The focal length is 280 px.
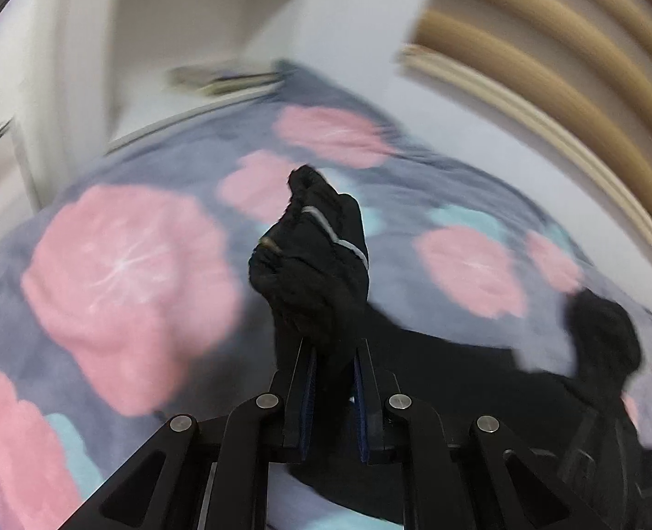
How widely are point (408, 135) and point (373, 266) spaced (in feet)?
1.70

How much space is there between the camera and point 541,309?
1.483 ft

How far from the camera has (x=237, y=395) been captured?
0.751 ft

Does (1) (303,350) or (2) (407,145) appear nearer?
(1) (303,350)

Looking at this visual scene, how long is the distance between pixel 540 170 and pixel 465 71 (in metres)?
0.34

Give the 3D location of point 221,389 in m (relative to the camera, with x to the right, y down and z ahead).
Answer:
(-0.095, 0.112, 0.229)

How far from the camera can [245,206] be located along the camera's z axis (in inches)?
16.09

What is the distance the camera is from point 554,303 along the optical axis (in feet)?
1.57

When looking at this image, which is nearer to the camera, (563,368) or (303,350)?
(303,350)

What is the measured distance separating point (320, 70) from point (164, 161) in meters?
0.55

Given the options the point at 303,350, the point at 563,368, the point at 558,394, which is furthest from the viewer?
the point at 563,368

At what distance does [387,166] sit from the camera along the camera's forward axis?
0.63m

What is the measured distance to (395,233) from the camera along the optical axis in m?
0.47

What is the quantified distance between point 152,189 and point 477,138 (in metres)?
0.76

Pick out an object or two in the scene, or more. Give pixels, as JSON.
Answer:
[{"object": "sleeve cuff", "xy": [315, 256]}]

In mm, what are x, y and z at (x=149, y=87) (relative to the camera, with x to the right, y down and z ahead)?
(-469, -465, 531)

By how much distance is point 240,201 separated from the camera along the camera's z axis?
413mm

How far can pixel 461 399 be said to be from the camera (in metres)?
0.26
